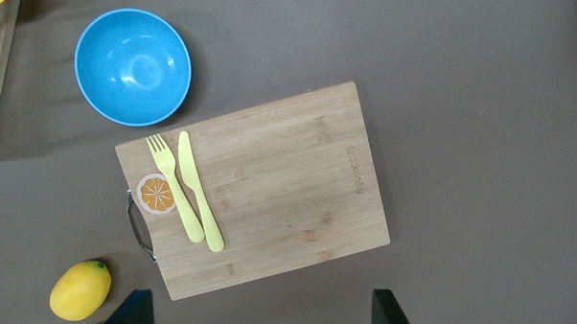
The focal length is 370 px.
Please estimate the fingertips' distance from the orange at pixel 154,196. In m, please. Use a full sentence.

The distance separating the orange at pixel 154,196 from the fingertips is 0.375 metres.

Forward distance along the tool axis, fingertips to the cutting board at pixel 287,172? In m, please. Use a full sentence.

Measured along the approach axis, the fingertips are short of the cutting board at pixel 287,172 by 0.342 metres.

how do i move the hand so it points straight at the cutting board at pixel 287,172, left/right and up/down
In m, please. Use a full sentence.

Relative to where the gripper currently aims, the cutting board at pixel 287,172 lies 0.010 metres right and 0.012 metres up.

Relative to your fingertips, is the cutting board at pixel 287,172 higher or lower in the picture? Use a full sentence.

In the picture, the cutting board at pixel 287,172 appears higher than the fingertips.

